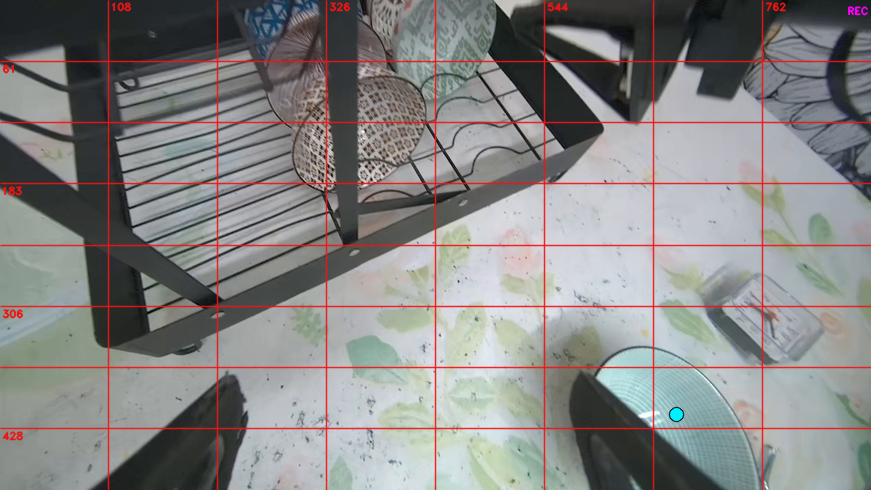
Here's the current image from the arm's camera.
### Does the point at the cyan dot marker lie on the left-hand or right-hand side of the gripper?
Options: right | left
right

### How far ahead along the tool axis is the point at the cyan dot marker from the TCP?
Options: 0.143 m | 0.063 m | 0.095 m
0.095 m

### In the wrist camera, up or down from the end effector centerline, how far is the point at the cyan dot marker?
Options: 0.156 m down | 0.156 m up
0.156 m down

